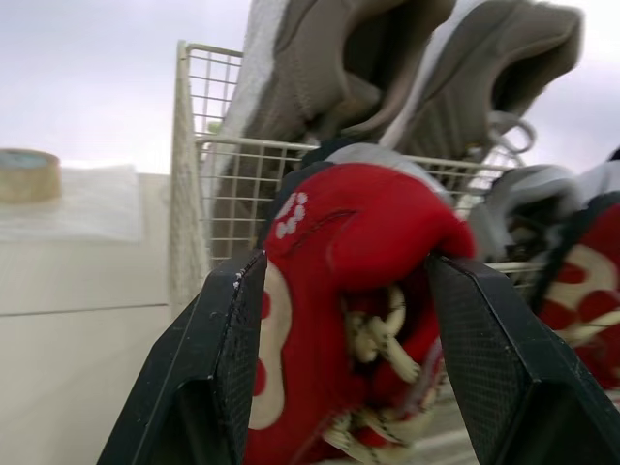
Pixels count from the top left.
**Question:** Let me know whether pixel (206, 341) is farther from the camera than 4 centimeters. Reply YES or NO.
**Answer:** YES.

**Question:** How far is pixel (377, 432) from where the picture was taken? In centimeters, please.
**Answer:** 10.2 centimeters.

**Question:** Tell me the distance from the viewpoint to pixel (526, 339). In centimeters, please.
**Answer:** 6.3 centimeters.

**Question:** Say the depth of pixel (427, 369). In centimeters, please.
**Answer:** 9.9 centimeters.

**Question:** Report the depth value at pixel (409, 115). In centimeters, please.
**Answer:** 28.1 centimeters.

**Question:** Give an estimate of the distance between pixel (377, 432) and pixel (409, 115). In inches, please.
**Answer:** 9.2 inches.

